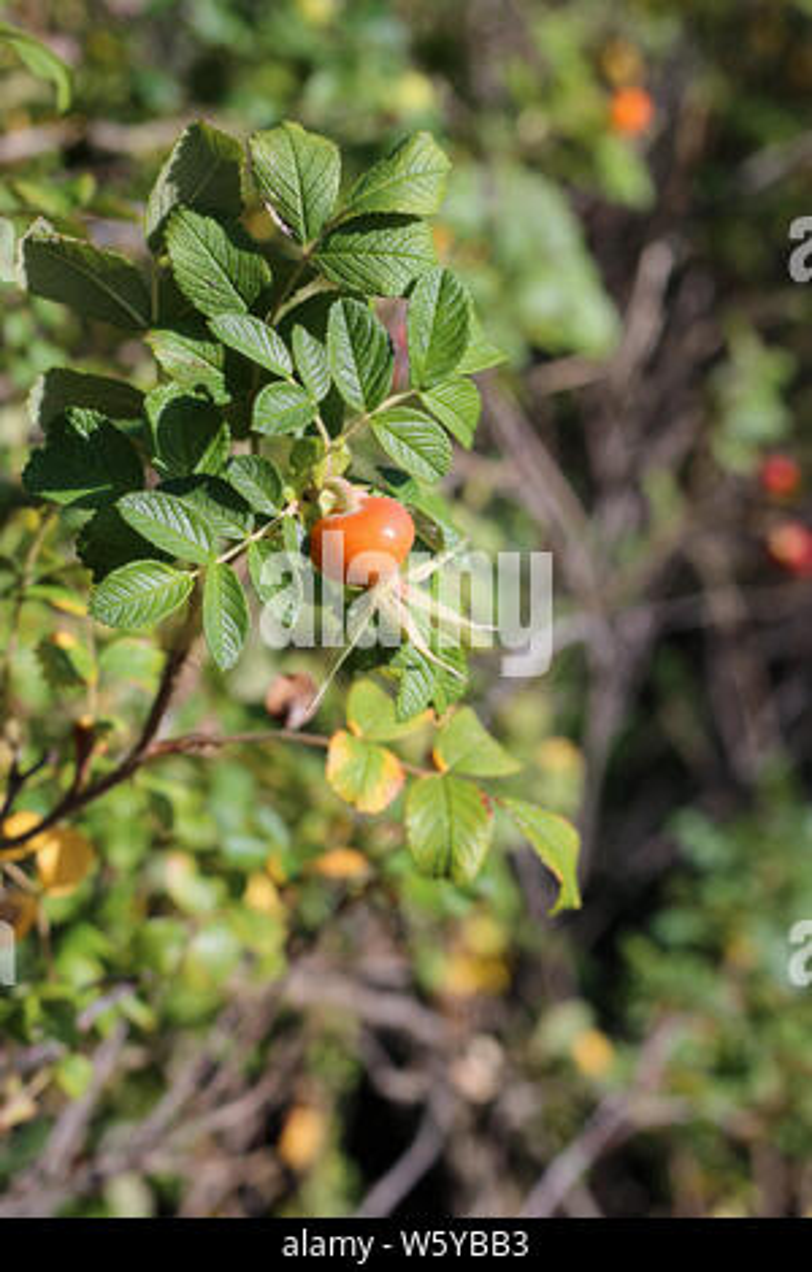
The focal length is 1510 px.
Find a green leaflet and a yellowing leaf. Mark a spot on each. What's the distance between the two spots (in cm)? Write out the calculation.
Green leaflet: at (85, 277), depth ≈ 34.7 cm
Yellowing leaf: at (550, 848), depth ≈ 37.4 cm
Offset across the image ≈ 17.3 cm
Depth offset = 37.4 - 34.7 = 2.7 cm
Total distance = √(offset across the image² + depth offset²) = √(17.3² + 2.7²) = 17.5 cm
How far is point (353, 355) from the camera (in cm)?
33.7
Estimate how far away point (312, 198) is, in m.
0.34
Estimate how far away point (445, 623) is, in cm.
35.2
